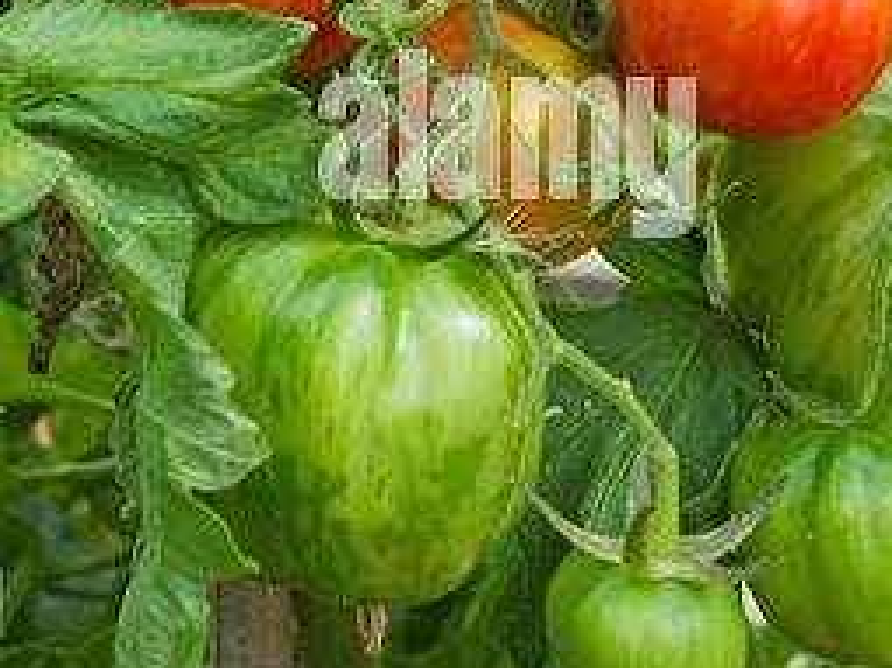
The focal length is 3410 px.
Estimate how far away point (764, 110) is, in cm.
57.6
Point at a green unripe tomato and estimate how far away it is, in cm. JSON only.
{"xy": [372, 407], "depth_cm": 52.1}
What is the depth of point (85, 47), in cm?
54.9
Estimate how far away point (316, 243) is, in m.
0.537
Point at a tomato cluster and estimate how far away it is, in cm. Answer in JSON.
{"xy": [449, 327], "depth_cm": 52.3}
